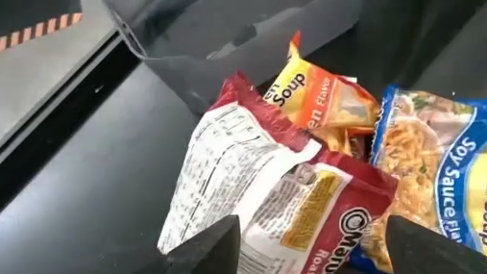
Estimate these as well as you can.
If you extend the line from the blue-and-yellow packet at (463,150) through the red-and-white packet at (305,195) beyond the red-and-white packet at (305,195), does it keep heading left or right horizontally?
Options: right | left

left

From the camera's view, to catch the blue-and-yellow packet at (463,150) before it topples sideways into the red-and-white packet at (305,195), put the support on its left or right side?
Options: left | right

left

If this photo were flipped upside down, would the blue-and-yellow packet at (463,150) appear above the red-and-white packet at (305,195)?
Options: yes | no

no

